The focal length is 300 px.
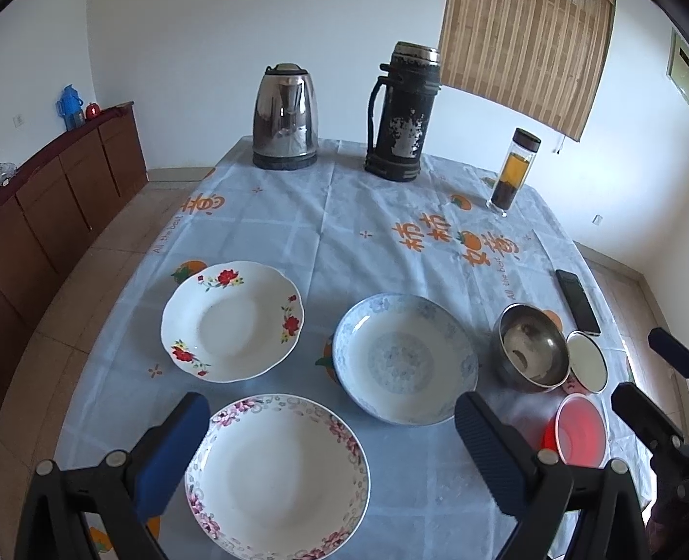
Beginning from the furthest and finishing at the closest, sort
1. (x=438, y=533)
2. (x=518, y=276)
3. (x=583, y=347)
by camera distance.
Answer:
(x=518, y=276) → (x=583, y=347) → (x=438, y=533)

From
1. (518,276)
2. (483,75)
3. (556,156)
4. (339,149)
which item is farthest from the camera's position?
(556,156)

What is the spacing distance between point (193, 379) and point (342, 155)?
25.62 inches

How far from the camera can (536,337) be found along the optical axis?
1.165 ft

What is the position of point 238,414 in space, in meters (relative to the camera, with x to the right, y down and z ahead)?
(-0.106, 0.133, 0.263)

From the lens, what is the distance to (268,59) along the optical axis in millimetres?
1464

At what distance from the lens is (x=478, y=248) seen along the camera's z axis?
0.53 m

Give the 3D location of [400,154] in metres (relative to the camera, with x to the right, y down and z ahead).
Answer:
(0.127, -0.285, 0.620)

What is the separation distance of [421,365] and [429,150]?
1.86 meters

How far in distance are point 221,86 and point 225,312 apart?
195.8cm

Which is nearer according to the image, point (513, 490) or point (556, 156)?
point (513, 490)

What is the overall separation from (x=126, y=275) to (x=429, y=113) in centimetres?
170.2

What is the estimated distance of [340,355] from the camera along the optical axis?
0.32 metres

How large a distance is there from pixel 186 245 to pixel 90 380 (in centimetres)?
26.9

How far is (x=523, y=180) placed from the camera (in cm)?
58.7

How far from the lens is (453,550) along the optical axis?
0.644 feet

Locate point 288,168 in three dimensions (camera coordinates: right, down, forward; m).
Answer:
(-0.126, -0.261, 0.650)

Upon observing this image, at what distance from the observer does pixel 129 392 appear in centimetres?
26.9

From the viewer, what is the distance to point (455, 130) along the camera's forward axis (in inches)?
67.26

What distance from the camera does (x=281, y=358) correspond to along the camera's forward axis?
30.3 cm

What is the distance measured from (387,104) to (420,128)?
0.09 m

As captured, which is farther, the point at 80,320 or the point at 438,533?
the point at 80,320
